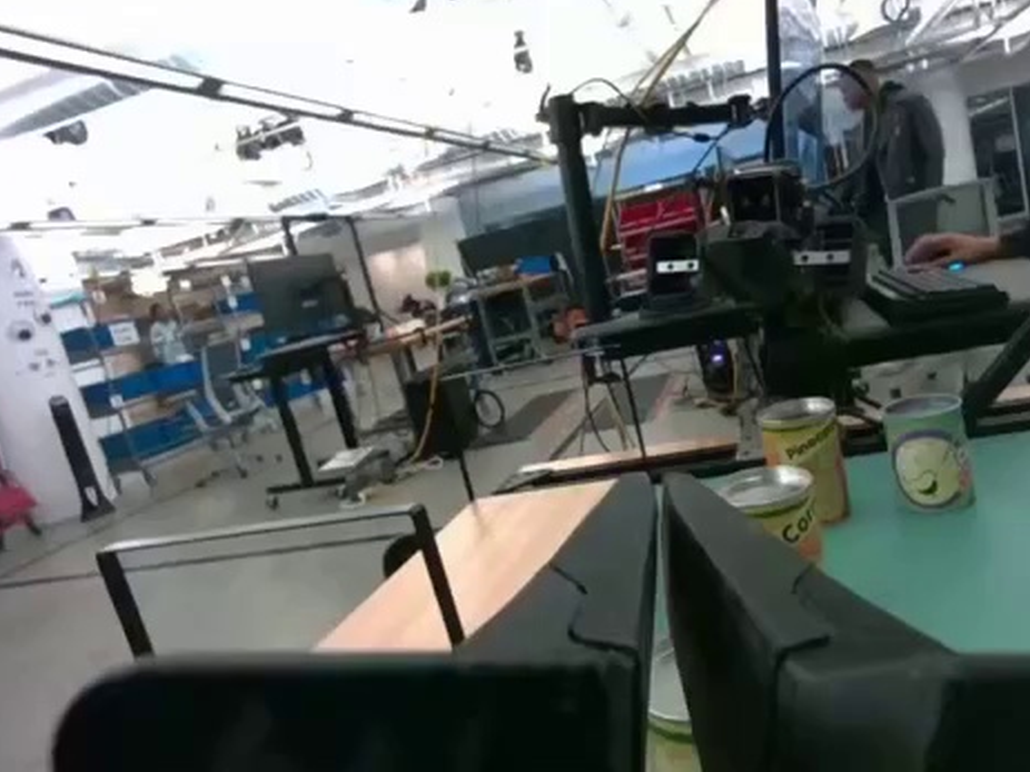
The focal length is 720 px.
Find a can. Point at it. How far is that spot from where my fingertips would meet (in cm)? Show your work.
Where the fingertips would meet: pixel (658, 504), depth ≈ 11.0 cm
Can: pixel (924, 419), depth ≈ 57.0 cm
Ahead = object depth - fingertip depth = 57.0 - 11.0 = 46.0 cm
Right of the fingertips ≈ 25.4 cm
Down from the fingertips ≈ 1.4 cm
Straight-line distance = √(ahead² + right² + down²) = √(46.0² + 25.4² + 1.4²) = 52.6 cm
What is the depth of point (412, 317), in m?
4.951
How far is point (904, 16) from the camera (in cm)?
445.3
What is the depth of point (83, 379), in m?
4.913
